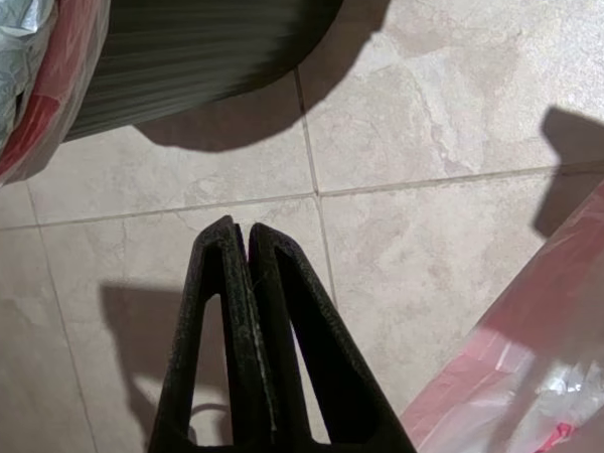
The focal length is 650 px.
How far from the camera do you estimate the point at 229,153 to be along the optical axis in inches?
18.79

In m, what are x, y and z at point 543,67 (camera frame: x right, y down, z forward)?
(0.125, -0.083, 0.370)

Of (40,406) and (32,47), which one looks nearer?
(32,47)

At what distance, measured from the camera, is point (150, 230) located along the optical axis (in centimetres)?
53.2

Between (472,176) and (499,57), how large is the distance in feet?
0.219

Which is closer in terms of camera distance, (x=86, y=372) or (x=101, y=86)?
(x=101, y=86)

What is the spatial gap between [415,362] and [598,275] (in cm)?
21.2

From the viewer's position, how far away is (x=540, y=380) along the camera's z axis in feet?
0.791

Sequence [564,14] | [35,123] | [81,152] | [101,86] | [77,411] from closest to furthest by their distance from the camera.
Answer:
[35,123], [101,86], [564,14], [81,152], [77,411]

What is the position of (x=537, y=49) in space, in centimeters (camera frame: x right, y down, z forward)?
(12.1, -9.3, 37.0)

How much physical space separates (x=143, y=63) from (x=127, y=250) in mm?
298

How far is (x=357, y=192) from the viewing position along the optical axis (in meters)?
0.437

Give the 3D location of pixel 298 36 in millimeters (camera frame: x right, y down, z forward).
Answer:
(-4, -114, 401)

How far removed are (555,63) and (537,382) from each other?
19.4cm

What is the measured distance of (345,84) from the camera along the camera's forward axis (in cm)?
42.4

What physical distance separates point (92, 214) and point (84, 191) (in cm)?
2.2

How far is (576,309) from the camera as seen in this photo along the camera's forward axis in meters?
0.247

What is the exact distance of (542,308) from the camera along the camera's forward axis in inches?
9.86

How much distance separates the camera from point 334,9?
41.1 cm

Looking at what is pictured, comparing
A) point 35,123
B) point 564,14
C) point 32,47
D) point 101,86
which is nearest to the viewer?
point 32,47

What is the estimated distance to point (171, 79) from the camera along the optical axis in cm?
31.3

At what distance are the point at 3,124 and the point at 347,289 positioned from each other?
29.9 centimetres

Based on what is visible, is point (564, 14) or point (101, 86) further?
point (564, 14)
